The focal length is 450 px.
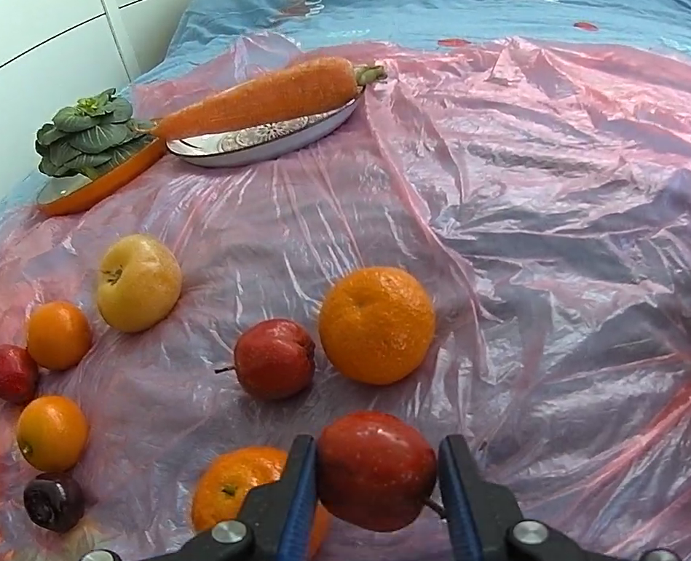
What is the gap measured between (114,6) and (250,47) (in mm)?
997

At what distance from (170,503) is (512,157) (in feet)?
0.80

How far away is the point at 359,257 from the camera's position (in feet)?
0.70

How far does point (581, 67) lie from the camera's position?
0.35 meters

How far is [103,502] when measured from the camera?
153mm

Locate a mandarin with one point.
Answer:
[239, 487]

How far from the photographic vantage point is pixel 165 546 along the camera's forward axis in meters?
0.13

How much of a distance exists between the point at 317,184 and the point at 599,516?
23.2 cm

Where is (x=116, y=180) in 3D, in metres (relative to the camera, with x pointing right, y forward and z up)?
(-0.221, 0.387, 0.101)

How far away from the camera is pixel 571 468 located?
12.0 centimetres

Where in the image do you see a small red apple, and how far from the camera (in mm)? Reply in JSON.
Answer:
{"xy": [275, 358], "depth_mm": 163}

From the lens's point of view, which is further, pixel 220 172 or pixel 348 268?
pixel 220 172

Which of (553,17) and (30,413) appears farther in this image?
(553,17)

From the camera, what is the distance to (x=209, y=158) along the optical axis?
0.34 metres

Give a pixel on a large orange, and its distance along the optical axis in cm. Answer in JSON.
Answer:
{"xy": [377, 325], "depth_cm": 15.7}

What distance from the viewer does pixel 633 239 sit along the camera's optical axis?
17.7 cm

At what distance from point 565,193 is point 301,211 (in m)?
0.14

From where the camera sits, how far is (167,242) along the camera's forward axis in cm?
27.5

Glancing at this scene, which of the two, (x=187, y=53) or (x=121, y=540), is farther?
(x=187, y=53)

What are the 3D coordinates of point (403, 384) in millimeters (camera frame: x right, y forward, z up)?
(22, 164, -39)
